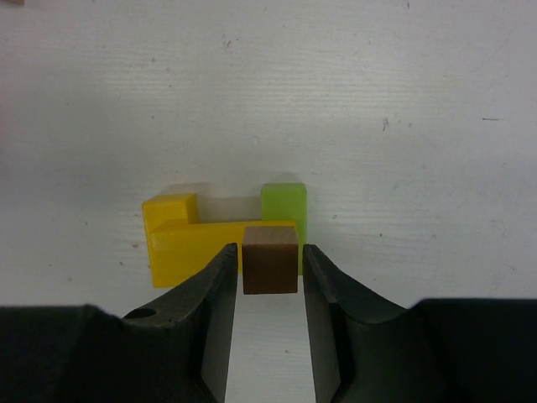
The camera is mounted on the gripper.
Which way the brown cube near (270,267) moves to reach the yellow block near (189,239), left or right in the image: left.
If the yellow block near (189,239) were picked up and set down at the green block near (284,201), it would have traveled across the image to the right.
The brown cube near (270,267) is the target; the vertical direction the green block near (284,201) needs to travel in the image is down.
